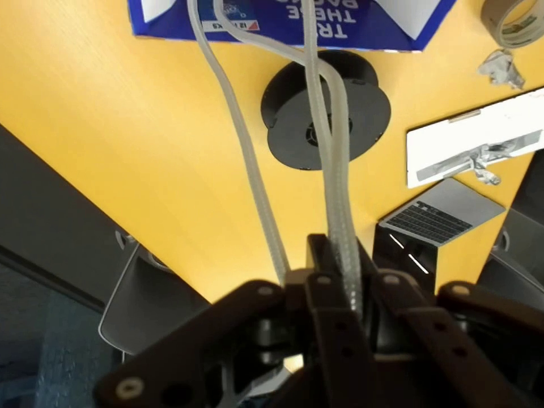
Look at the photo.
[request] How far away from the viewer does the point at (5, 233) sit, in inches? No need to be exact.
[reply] 90 in or so.
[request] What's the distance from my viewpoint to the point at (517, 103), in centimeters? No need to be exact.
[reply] Roughly 81 cm.
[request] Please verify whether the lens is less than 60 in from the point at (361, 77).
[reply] Yes
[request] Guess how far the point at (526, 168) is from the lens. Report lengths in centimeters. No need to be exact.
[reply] It's roughly 104 cm from the lens.
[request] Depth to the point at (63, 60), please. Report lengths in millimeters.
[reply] It's roughly 555 mm from the lens.
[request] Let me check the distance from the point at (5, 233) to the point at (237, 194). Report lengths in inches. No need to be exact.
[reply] Best guess: 79 in.
